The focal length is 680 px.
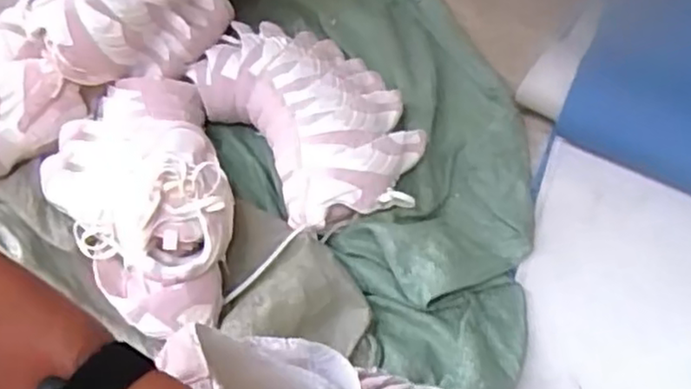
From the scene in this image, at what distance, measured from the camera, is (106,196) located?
0.867 m

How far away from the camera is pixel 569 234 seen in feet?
3.003

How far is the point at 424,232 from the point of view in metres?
0.867

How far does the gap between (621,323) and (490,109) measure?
36.5cm

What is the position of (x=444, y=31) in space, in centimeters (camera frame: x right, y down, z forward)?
(16.9, -27.9, 116.5)

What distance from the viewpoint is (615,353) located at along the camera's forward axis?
82.6 cm

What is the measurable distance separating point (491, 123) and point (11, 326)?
2.700 feet

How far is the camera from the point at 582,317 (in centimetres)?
86.2

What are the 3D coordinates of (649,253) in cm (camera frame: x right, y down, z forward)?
(39.4, 7.6, 88.0)

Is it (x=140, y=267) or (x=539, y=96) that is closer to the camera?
(x=140, y=267)

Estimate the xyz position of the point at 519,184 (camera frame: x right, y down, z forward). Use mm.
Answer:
(235, -14, 919)

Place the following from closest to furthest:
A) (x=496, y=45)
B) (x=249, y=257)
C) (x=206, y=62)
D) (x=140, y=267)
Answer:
(x=140, y=267), (x=249, y=257), (x=206, y=62), (x=496, y=45)

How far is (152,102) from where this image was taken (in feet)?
3.092

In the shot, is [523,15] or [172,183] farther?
[523,15]

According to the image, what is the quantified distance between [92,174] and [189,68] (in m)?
0.218

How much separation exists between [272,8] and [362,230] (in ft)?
1.931

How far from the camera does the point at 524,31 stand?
45.25 inches

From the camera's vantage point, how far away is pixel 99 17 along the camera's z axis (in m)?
0.900

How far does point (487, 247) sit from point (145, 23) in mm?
568

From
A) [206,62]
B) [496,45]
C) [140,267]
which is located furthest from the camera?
[496,45]

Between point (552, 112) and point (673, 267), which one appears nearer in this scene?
point (673, 267)

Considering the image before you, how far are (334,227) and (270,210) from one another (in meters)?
0.092

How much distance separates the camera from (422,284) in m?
0.824
